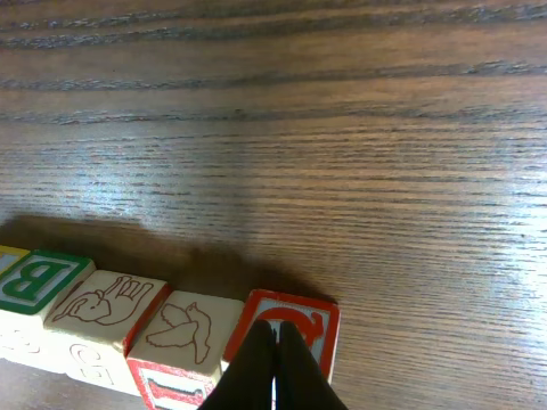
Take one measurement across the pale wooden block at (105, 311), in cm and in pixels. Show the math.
Actual span ≈ 3.7 cm
Endpoints: (84, 380), (118, 274)
Apparent span = √((118 - 84)² + (380 - 274)²) = 111 px
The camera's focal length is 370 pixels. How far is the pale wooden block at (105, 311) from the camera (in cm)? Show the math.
Depth = focal length · actual span / apparent span = 370 · 3.7 / 111 = 12.3 cm
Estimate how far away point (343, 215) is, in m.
0.101
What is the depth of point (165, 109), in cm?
10.0
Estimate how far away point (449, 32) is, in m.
0.073
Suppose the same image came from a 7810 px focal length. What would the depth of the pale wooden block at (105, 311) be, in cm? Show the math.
Depth = focal length · actual span / apparent span = 7810 · 3.7 / 111 = 260.3 cm
